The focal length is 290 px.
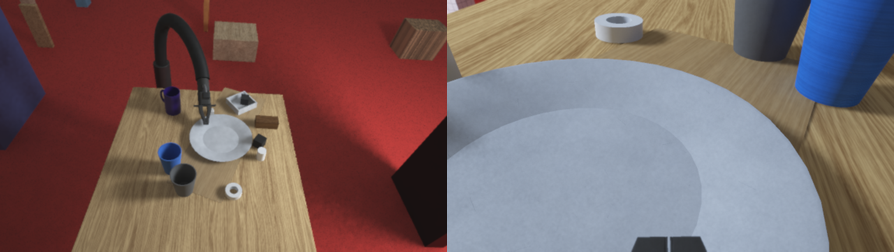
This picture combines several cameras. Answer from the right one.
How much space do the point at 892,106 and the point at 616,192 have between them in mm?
258

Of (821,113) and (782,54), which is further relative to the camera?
(782,54)

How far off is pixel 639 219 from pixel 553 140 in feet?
0.28

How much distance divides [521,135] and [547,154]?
30 mm

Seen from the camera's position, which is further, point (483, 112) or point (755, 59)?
point (755, 59)

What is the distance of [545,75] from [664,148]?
12.5 centimetres

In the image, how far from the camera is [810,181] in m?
0.15

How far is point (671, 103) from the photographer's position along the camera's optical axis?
0.23m

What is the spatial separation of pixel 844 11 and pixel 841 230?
0.502 ft

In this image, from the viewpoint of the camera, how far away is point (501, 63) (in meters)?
0.29

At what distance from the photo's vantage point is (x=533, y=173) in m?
0.17

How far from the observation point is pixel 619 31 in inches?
13.54

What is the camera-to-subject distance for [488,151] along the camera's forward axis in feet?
0.59

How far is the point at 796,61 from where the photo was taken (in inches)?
13.05

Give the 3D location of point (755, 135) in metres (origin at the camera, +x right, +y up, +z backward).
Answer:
(0.055, -0.006, -0.187)

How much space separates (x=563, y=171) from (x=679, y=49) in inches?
8.79

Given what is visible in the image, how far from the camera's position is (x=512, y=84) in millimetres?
229

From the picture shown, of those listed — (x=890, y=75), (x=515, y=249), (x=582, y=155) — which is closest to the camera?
(x=515, y=249)

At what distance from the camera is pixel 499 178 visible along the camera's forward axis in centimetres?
16.4

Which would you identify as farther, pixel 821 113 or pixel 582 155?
pixel 821 113

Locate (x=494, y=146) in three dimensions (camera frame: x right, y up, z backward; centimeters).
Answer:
(-11.3, -1.3, -18.5)

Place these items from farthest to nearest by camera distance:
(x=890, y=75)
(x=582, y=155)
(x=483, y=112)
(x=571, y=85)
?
(x=890, y=75) > (x=571, y=85) > (x=483, y=112) > (x=582, y=155)

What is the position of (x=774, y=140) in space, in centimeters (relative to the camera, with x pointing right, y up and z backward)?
(6.5, -0.9, -17.9)
